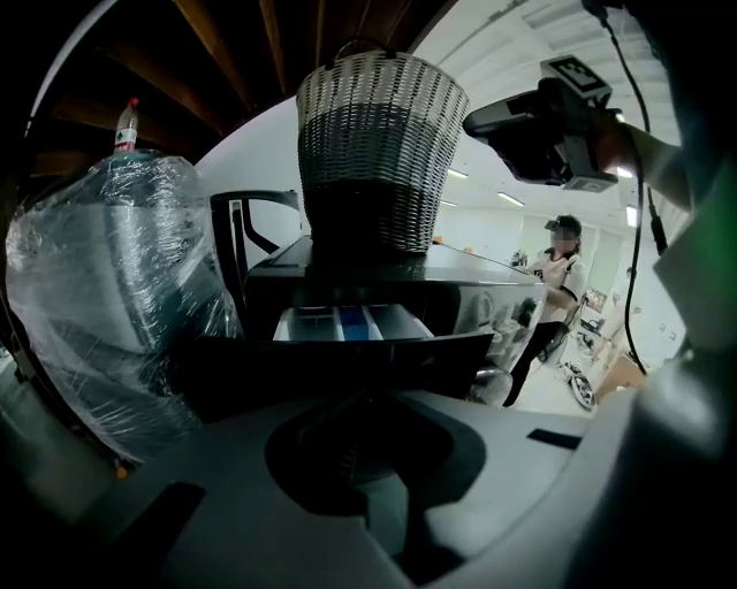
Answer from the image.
point (494, 252) observed depth: 4.864 m
distance camera to point (402, 177): 0.296 m
straight-line distance point (280, 219) to point (494, 252): 6.224 m
